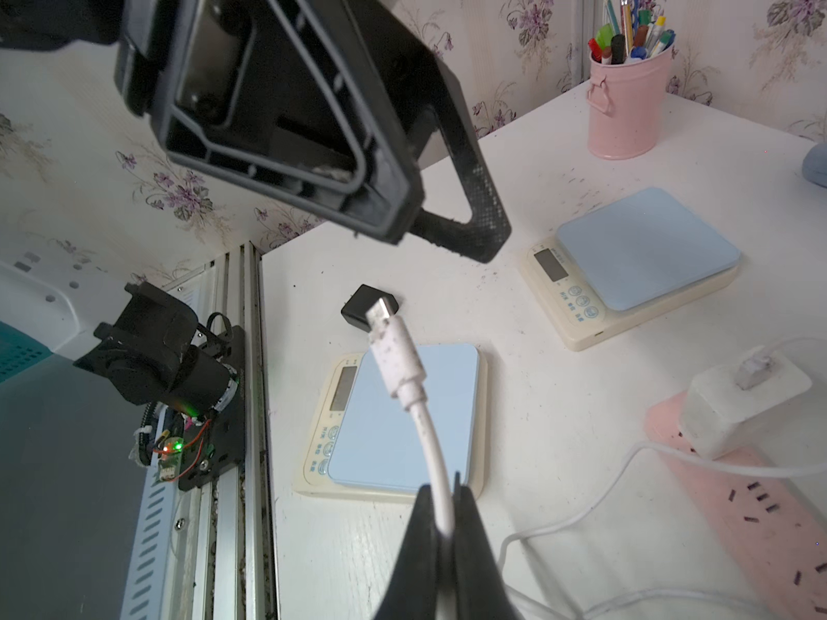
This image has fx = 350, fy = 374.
Q: After giving the photo a quarter turn to the right, is the gripper above or below the pink power strip at (802, 573)?
A: Above.
Q: Does a band rising from the image's bottom edge touch the white charger adapter at (726, 414) before it touches the pink power strip at (802, 573)?
A: No.
Q: If a level laser beam moves upward across the image from its bottom, which of the white charger adapter at (726, 414) or the pink power strip at (802, 573) does it cross first?
A: The pink power strip.
Q: Which side border of the image, right or left, has more space between it and the pink power strip at (802, 573)?
A: Left.
Q: In normalised coordinates running from -1 at the right edge to +1 at the left edge, is the white charger adapter at (726, 414)'s horizontal coordinate negative or positive?
A: Negative.
